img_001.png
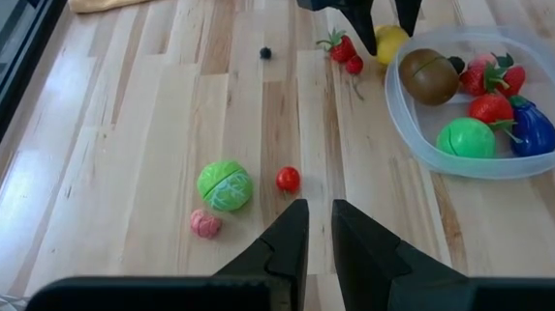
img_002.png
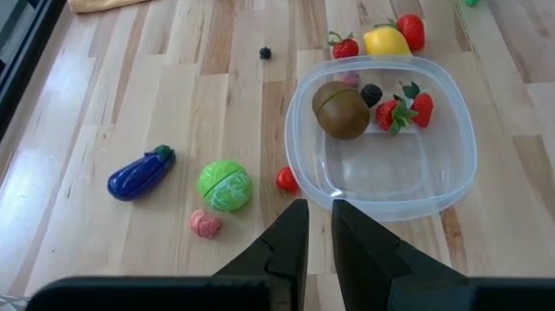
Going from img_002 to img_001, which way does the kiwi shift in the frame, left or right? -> Right
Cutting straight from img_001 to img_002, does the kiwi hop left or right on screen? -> Left
